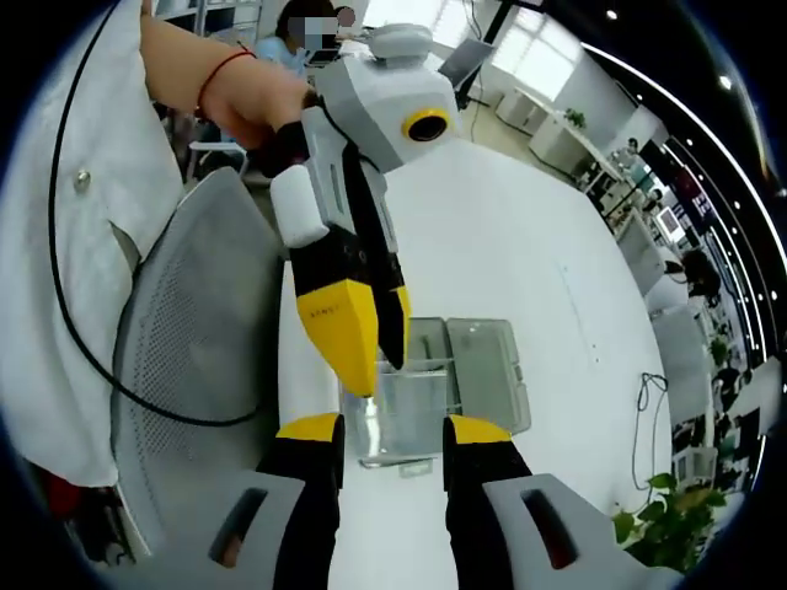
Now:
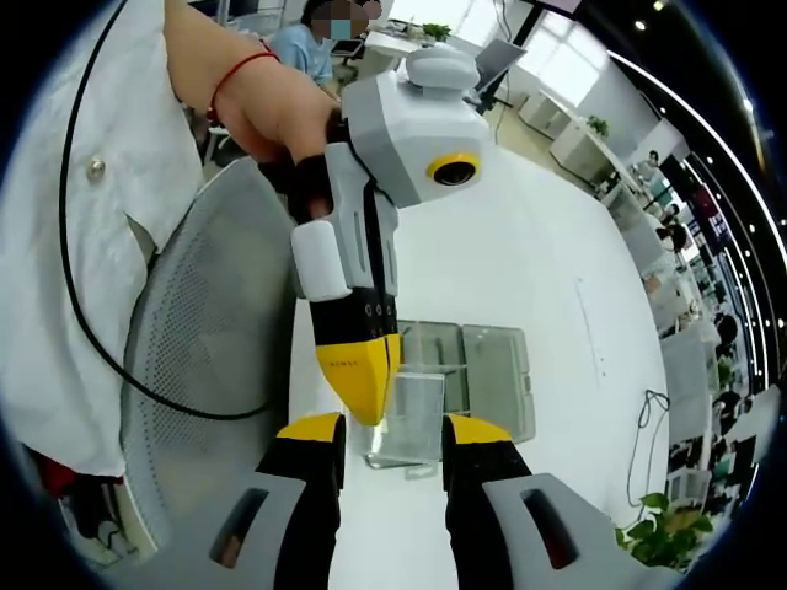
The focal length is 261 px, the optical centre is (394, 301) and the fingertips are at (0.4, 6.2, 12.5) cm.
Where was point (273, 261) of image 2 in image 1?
[257, 269]
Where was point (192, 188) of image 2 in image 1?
[173, 200]
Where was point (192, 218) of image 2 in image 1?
[174, 226]
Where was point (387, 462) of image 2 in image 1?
[384, 462]
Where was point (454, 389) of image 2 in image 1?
[443, 383]
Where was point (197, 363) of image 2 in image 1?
[185, 369]
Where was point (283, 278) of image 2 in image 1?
[268, 286]
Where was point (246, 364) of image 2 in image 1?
[235, 371]
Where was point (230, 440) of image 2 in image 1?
[222, 448]
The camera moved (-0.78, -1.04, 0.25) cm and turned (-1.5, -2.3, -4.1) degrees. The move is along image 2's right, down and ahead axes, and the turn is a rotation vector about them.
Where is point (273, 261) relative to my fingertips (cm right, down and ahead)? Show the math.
Same point in image 1: (257, 269)
Lens distortion: small
With the camera's turn undone = (257, 269) rotated by (1.5, 2.3, 4.1) degrees = (272, 254)
Shift in y = 254 − 261 = -7 px, too small to triangulate
Depth ≈ 28.0 cm
Right of the camera ≈ -14.1 cm
Down from the camera ≈ -4.7 cm
From the fingertips = (right, down, depth) − fingertips = (-14.1, -4.7, 28.0) − (0.4, 6.2, 12.5) = (-14.5, -10.9, 15.5) cm
Is that point where the fingertips would close? no
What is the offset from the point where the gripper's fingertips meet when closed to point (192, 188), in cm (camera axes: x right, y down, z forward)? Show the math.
Same point in image 1: (173, 200)
Lens distortion: too large to triangulate
Depth ≈ 15.7 cm
Right of the camera ≈ -17.2 cm
Down from the camera ≈ -9.6 cm
From the fingertips = (right, down, depth) − fingertips = (-17.2, -9.6, 15.7) − (0.4, 6.2, 12.5) = (-17.6, -15.8, 3.2) cm
Is that point where the fingertips would close? no
